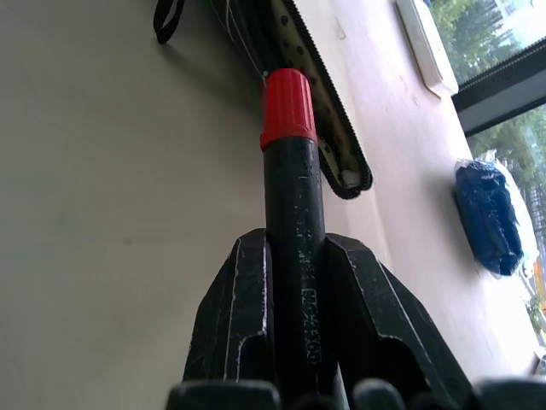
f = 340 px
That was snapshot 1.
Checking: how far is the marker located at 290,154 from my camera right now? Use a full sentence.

The camera's distance to the marker located at 290,154 comes out to 97 millimetres.

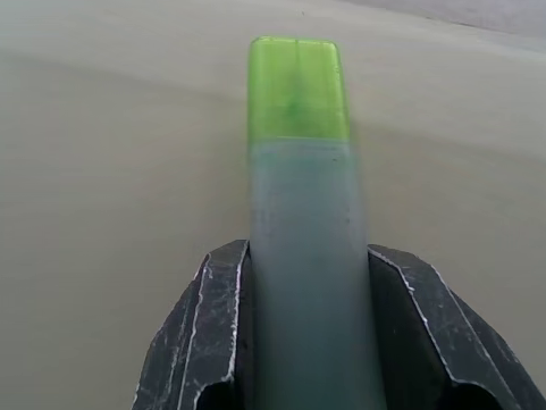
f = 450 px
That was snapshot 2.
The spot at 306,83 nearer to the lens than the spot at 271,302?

no

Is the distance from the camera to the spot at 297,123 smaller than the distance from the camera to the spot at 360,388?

no

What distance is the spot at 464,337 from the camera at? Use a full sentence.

Along the camera's viewing axis, the spot at 464,337 is 64 millimetres out.

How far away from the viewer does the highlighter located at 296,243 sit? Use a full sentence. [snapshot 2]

In camera coordinates, the highlighter located at 296,243 has a depth of 88 millimetres.

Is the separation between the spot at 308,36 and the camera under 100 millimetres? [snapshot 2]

no

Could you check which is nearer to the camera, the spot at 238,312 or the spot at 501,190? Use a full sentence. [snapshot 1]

The spot at 238,312 and the spot at 501,190 differ in depth, and the closer of them is the spot at 238,312.

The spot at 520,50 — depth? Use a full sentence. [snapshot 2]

Seen from the camera, the spot at 520,50 lies at a depth of 147 millimetres.

